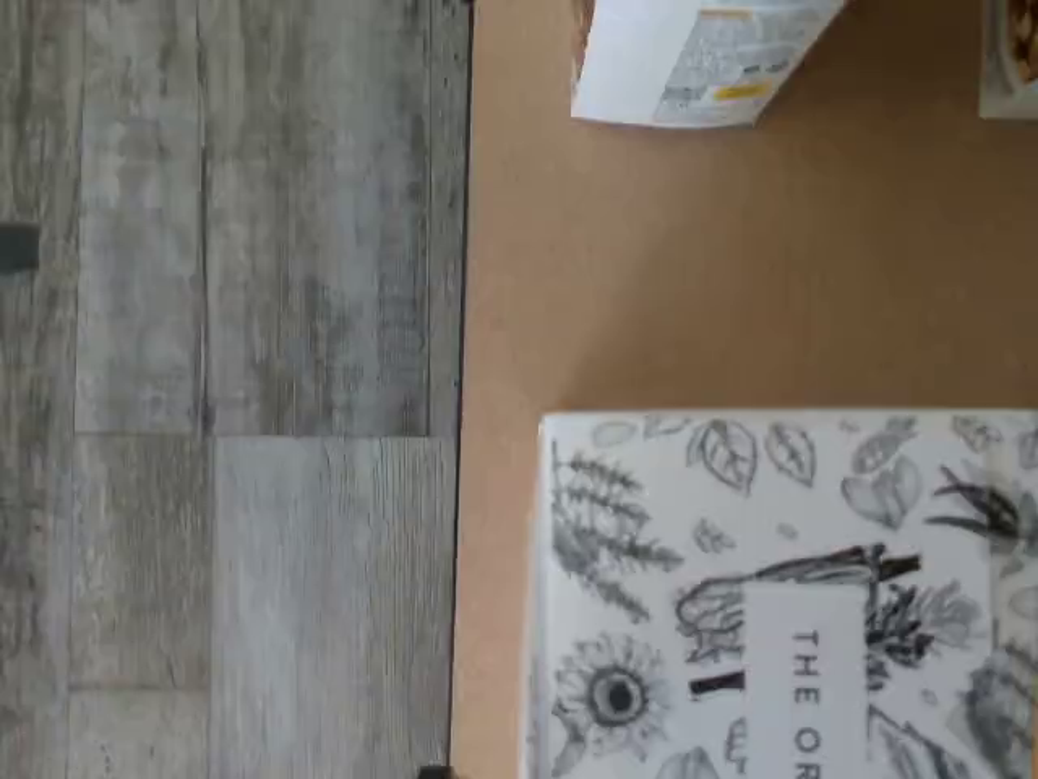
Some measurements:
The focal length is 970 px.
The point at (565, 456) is 18.2 centimeters above the table.
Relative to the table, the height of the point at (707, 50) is 6.7 centimeters.
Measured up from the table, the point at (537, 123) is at 0.0 centimeters.
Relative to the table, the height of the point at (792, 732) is 18.7 centimeters.
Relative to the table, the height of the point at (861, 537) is 18.6 centimeters.
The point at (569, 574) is 18.3 centimeters above the table.
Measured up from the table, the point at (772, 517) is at 18.5 centimeters.
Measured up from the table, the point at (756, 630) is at 18.6 centimeters.
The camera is 30.7 centimeters above the table.
